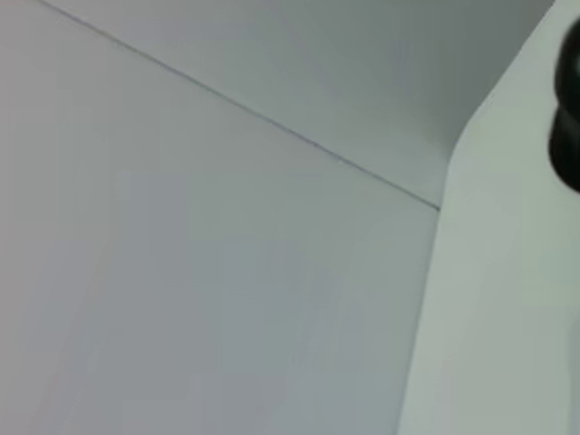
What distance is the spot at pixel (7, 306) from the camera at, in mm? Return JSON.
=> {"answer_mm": 598}
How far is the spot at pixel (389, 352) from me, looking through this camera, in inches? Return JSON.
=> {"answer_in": 27.1}
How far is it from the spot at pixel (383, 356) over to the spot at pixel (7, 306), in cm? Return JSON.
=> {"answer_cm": 20.4}
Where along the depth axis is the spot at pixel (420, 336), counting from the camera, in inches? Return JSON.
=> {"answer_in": 27.7}
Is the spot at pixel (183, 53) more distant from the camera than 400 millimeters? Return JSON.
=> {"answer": true}
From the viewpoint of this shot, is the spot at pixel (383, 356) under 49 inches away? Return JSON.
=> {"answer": true}
